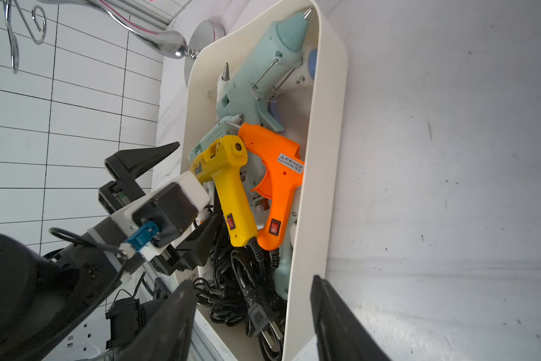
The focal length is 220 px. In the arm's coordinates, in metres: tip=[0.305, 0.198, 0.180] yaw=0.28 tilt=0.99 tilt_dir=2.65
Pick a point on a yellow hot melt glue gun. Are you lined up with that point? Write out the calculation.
Yellow hot melt glue gun: at (231, 188)
Going straight down, the gripper lands at: (383, 246)
Offset right in the image ≈ -0.095 m
Offset up in the image ≈ 0.048 m
Image right, in the arm's axes = (cos(yaw), sin(yaw)) = (cos(0.28), sin(0.28)) = (0.961, 0.276)
Image up, in the arm's axes = (-sin(yaw), cos(yaw)) = (-0.276, 0.961)
Move = offset right × image right + offset up × image up = -0.095 × (0.961, 0.276) + 0.048 × (-0.276, 0.961) = (-0.105, 0.020) m
New position = tip + move = (0.305, 0.198) + (-0.105, 0.020) = (0.200, 0.218) m
Distance to move = √((-0.105)² + 0.020²) = 0.107 m
Lined up (within 0.02 m)? 0.107 ≥ 0.02, so no
